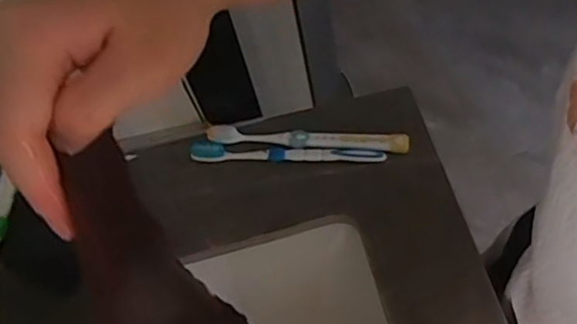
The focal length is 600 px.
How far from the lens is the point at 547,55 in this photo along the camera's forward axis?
1.558 meters

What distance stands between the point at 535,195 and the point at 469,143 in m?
0.222

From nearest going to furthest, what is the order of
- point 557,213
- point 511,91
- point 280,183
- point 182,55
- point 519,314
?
point 182,55, point 557,213, point 519,314, point 280,183, point 511,91

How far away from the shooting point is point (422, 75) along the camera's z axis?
1546mm

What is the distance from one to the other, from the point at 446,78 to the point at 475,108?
112 millimetres

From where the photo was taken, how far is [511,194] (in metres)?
1.411

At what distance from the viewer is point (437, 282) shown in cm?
49.1

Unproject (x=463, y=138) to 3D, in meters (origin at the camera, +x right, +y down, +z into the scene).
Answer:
(0.457, -0.062, 1.515)

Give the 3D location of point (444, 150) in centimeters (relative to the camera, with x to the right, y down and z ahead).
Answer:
(40.5, -3.1, 150.7)

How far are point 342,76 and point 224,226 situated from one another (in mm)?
1001

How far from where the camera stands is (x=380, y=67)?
5.010ft

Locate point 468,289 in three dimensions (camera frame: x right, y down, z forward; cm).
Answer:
(15.1, 10.8, 48.2)

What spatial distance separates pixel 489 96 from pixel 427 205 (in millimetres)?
1124

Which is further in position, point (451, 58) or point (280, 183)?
point (451, 58)

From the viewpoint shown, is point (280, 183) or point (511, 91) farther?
point (511, 91)

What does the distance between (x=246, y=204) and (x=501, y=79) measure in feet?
3.897

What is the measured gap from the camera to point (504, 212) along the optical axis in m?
1.404

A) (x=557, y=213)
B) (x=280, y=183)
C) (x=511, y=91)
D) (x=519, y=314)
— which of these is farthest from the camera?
(x=511, y=91)

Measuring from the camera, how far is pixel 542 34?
1559mm

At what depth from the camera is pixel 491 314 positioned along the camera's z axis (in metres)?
0.468

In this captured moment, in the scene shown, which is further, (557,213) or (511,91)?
(511,91)

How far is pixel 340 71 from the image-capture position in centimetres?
150.0

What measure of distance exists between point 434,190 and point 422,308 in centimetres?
10.9
